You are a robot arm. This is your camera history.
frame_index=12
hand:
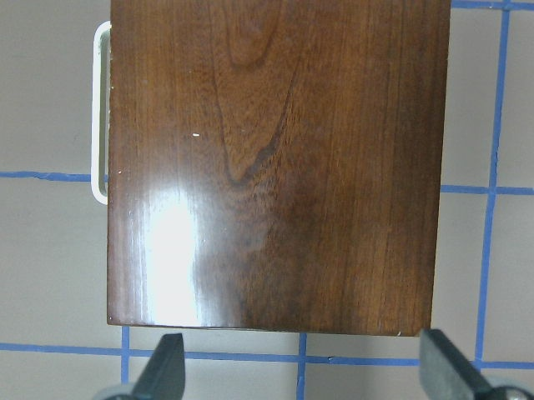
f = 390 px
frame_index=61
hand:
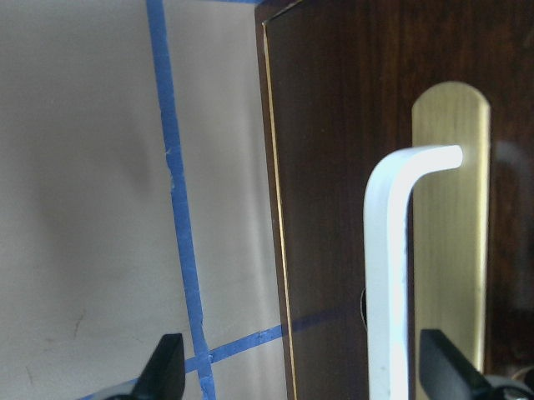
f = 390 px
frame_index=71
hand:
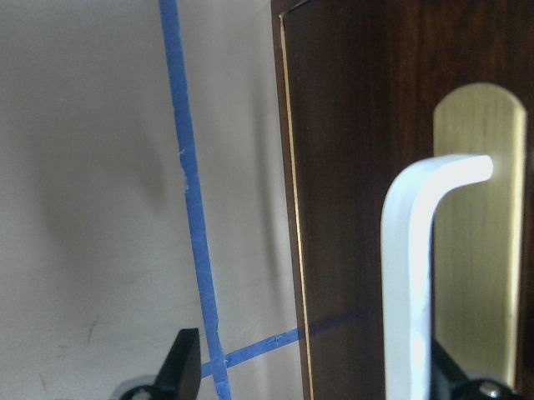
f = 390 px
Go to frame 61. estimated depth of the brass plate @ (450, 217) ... 5.3 inches
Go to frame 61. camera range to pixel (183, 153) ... 9.8 inches
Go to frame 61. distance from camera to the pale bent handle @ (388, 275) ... 4.9 inches
